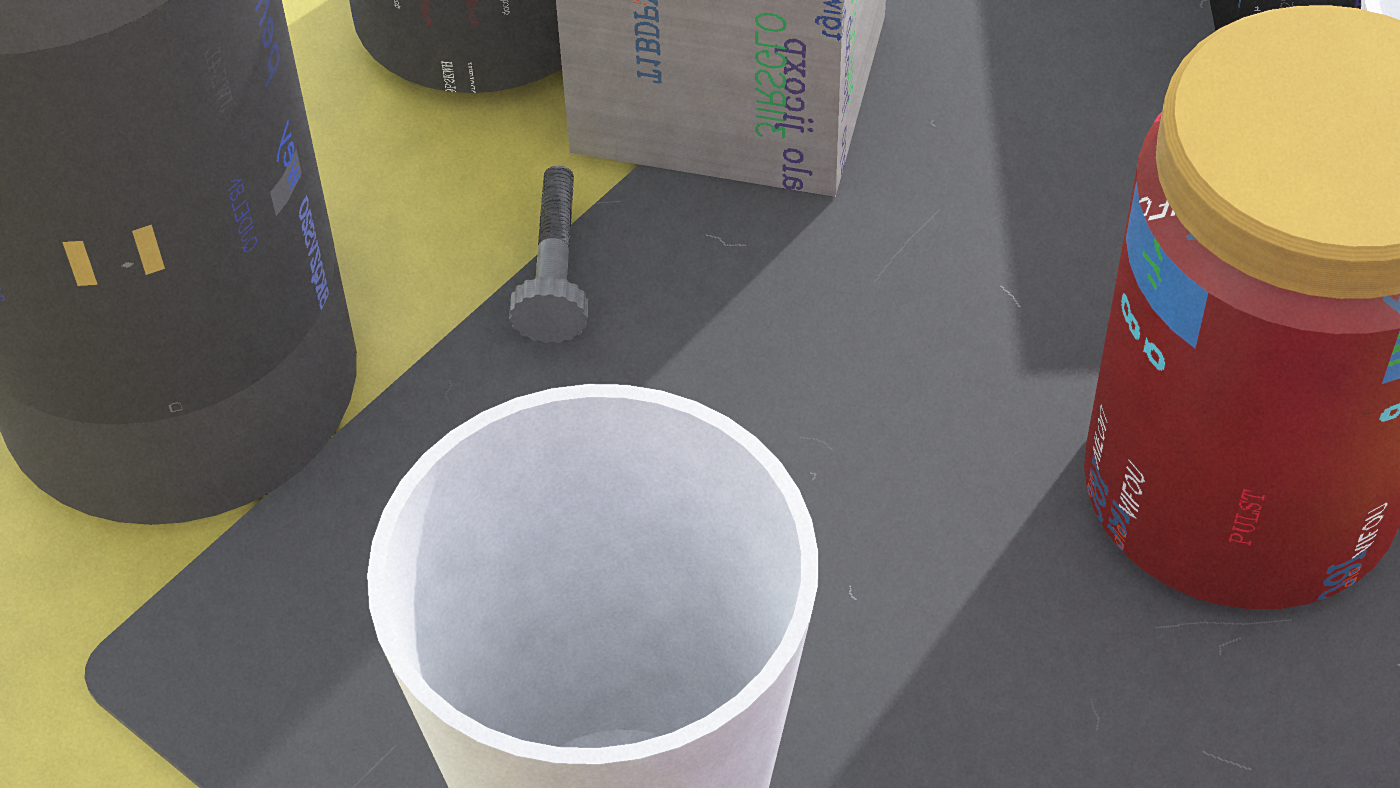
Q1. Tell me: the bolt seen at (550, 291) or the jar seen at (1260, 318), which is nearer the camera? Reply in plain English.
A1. The bolt seen at (550, 291) and the jar seen at (1260, 318) differ in depth, and the closer of them is the jar.

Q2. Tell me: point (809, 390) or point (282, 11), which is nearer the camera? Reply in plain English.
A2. Point (809, 390) and point (282, 11) differ in depth, and the closer of them is point (282, 11).

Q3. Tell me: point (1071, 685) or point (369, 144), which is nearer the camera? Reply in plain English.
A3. Point (1071, 685) and point (369, 144) differ in depth, and the closer of them is point (1071, 685).

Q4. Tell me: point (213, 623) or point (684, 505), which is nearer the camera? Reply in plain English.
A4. Point (213, 623) and point (684, 505) differ in depth, and the closer of them is point (684, 505).

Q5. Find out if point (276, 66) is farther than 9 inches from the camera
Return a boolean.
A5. True

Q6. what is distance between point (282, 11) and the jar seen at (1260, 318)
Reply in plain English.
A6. The distance of point (282, 11) from the jar seen at (1260, 318) is about 8.2 inches.

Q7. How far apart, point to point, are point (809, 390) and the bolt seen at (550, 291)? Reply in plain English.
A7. The distance separating point (809, 390) and the bolt seen at (550, 291) is roughly 2.6 inches.

